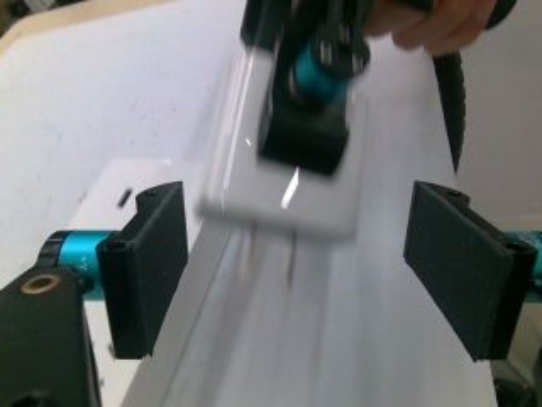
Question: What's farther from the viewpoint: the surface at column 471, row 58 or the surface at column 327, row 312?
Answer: surface at column 471, row 58

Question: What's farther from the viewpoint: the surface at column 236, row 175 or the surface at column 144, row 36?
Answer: surface at column 144, row 36

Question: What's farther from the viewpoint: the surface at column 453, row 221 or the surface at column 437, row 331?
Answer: surface at column 437, row 331

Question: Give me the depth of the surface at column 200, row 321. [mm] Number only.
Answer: 188

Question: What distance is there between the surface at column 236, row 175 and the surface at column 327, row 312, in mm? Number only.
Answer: 101

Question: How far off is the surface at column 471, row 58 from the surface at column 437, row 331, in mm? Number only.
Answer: 1274

